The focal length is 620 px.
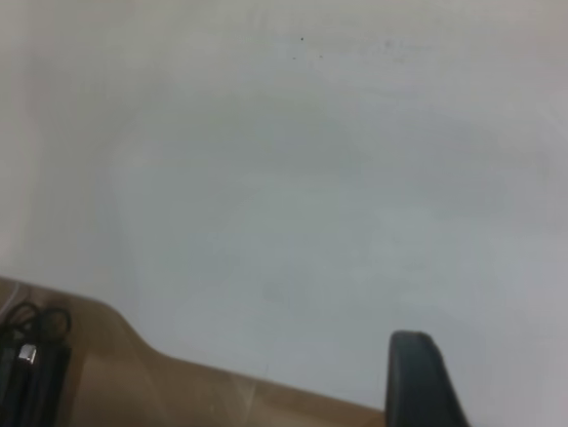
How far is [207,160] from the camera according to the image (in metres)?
0.450

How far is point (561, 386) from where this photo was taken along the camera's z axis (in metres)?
0.395

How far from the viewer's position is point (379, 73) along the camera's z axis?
0.461m

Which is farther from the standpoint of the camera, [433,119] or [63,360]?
[63,360]

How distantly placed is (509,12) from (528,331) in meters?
0.232

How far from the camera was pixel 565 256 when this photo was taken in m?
0.417

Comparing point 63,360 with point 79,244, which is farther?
point 63,360

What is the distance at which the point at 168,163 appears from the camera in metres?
0.451

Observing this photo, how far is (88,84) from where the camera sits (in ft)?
1.548

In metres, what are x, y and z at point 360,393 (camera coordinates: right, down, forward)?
(0.049, 0.115, 0.401)

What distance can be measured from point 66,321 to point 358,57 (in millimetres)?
1068

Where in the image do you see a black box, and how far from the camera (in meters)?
(17, 372), 1.253 meters

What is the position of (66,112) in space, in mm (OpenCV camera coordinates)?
(-163, -76, 467)

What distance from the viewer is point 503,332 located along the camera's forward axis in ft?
1.332

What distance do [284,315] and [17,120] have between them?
248mm

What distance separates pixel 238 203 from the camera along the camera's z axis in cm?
44.0

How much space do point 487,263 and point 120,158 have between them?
267mm

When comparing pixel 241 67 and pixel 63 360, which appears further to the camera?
pixel 63 360
